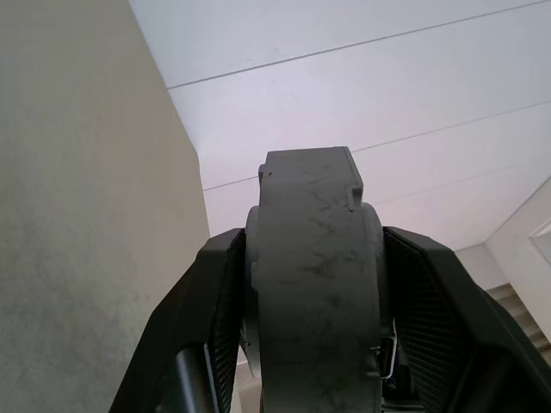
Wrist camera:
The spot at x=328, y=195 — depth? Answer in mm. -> 94 millimetres
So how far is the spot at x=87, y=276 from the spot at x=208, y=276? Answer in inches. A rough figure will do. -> 7 inches
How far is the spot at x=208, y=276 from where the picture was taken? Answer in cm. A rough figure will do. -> 7 centimetres
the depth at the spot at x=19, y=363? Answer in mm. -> 148 millimetres
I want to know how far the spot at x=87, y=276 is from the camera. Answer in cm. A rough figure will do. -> 22 centimetres
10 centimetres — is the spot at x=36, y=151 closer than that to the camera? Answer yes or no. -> No
